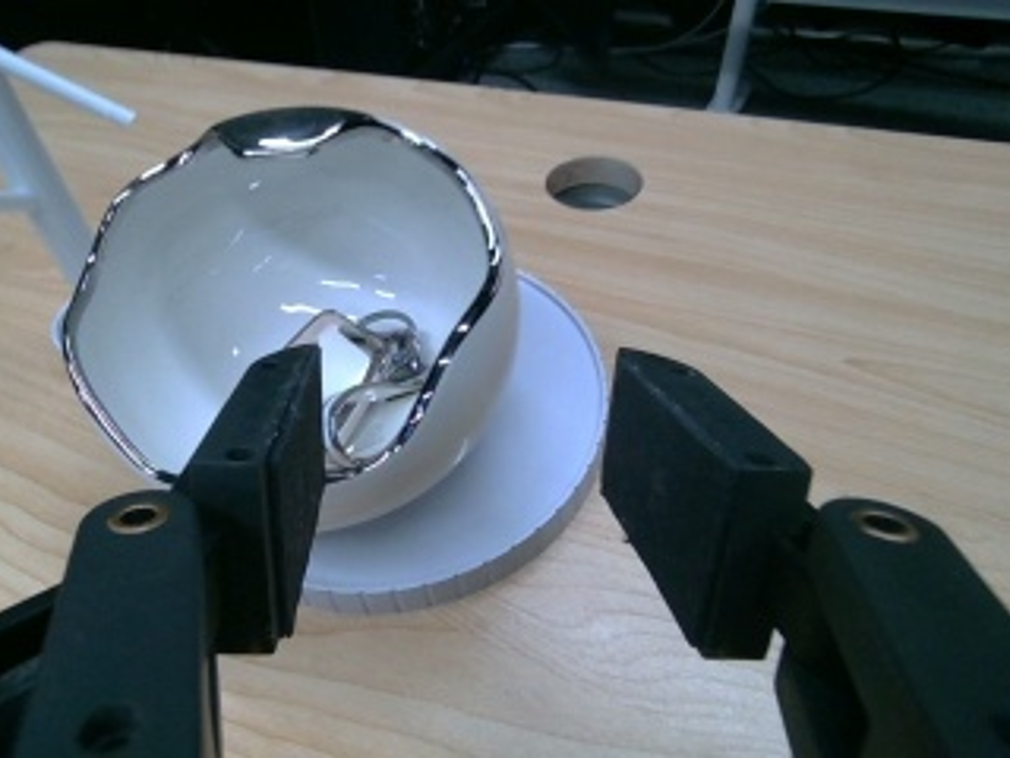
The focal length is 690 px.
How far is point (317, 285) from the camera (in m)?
0.257
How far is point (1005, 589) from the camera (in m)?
0.200
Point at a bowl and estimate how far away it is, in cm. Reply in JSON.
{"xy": [310, 232], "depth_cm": 25.3}
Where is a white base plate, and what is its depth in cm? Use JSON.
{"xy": [452, 541], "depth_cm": 22.0}
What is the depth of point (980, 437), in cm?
23.3
